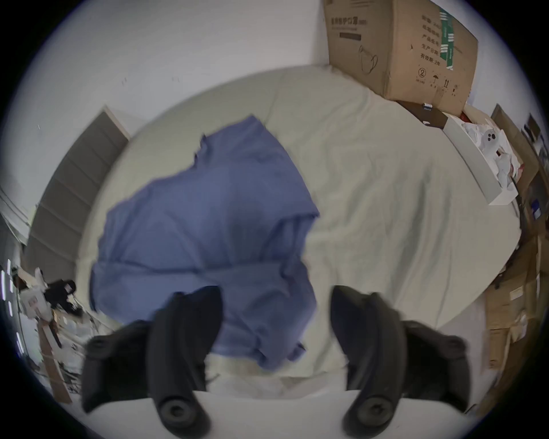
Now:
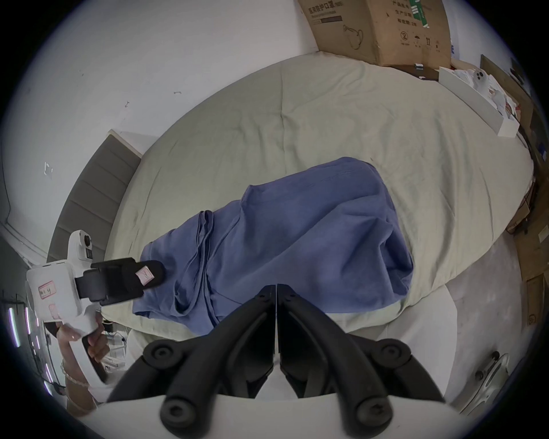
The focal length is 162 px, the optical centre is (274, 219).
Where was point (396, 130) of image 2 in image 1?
[370, 194]
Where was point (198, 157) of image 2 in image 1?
[173, 168]
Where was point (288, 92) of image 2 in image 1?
[276, 113]
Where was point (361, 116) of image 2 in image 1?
[339, 168]
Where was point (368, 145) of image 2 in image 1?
[332, 209]
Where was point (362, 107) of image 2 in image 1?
[345, 155]
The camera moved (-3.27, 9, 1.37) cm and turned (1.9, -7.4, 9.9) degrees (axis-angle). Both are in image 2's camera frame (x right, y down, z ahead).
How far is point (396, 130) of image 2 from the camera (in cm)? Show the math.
Same point in image 1: (370, 194)
Lens distortion: too large to triangulate
Estimated depth ≈ 19.6 cm
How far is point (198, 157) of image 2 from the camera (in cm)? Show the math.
Same point in image 1: (173, 168)
Lens distortion: too large to triangulate
Estimated depth ≈ 38.9 cm
